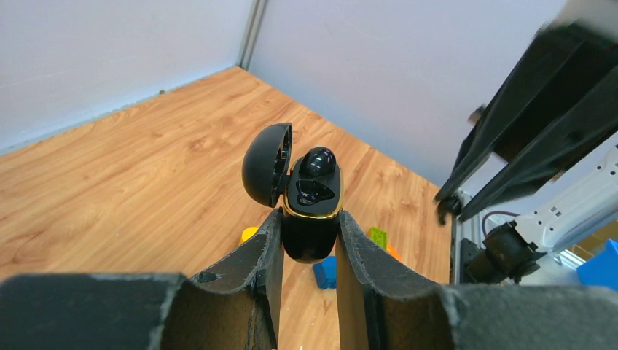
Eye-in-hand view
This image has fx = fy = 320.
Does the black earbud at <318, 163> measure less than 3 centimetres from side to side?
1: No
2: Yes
2
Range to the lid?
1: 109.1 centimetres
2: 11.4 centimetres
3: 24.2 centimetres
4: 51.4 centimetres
2
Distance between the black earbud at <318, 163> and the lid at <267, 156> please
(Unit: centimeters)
2.0 centimetres
